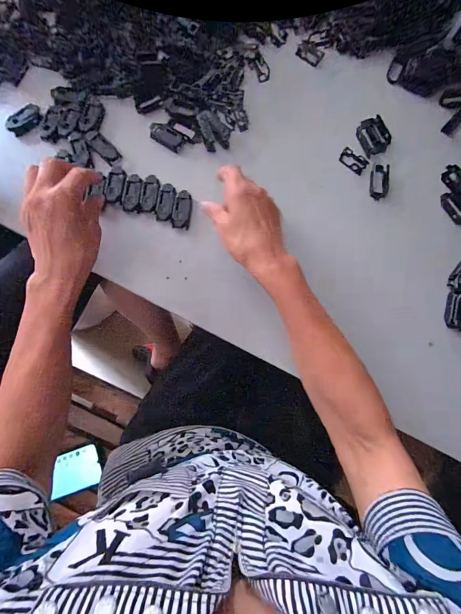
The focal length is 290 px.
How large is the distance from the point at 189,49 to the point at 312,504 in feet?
1.832

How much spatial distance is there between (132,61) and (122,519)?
528mm

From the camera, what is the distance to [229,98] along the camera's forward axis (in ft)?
1.361

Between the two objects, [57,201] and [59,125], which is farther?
[59,125]

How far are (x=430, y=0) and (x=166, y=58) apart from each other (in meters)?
0.390

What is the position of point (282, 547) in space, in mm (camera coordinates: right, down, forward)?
(38, 177, 215)

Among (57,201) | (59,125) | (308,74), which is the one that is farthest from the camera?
(308,74)

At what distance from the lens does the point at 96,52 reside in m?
0.402

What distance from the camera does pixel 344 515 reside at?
0.275 m

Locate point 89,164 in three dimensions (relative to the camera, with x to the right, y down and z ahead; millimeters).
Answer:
(-189, -191, 390)

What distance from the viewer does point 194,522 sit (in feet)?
0.717

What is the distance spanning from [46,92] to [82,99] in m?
0.054

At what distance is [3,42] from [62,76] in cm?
9.9

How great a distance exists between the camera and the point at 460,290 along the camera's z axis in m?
0.385

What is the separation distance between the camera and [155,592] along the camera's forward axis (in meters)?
0.162

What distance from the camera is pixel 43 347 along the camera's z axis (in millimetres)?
295

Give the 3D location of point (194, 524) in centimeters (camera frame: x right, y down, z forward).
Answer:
(-2.7, 16.3, 21.8)

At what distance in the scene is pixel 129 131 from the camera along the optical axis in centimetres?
39.9

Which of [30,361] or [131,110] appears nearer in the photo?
[30,361]

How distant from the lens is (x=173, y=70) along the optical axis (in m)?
0.399

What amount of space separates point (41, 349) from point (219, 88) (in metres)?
0.412

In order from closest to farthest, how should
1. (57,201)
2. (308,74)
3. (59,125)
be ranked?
(57,201)
(59,125)
(308,74)
